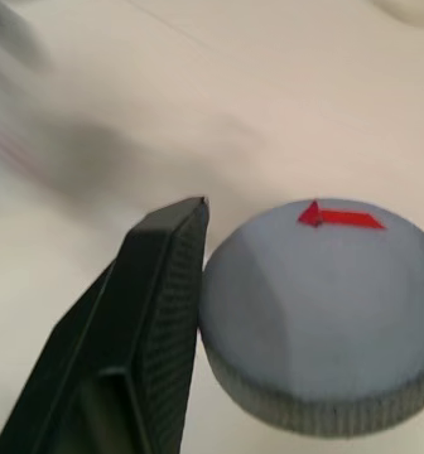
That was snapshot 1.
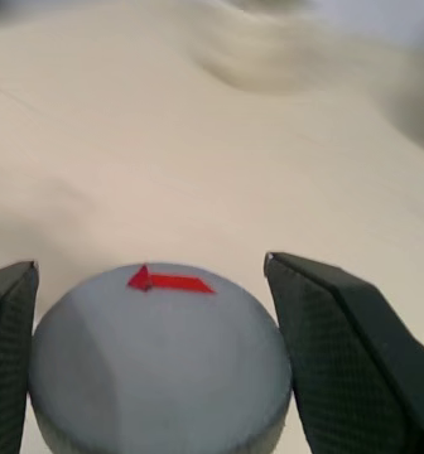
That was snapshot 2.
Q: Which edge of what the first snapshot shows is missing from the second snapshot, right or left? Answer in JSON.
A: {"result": "left"}
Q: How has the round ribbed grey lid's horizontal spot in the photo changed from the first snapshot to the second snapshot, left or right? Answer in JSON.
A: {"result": "left"}
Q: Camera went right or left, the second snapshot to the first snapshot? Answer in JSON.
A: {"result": "left"}
